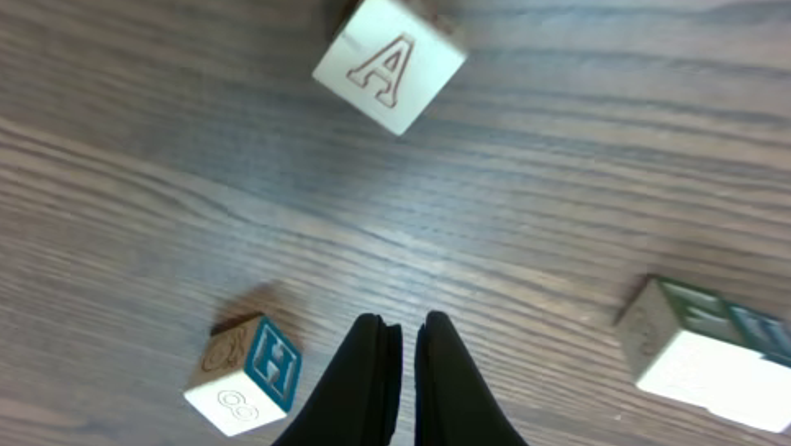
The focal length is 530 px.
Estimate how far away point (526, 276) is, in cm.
20.6
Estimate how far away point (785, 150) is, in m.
0.176
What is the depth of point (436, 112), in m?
0.176
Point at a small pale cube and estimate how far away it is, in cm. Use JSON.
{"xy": [241, 391], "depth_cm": 20.2}
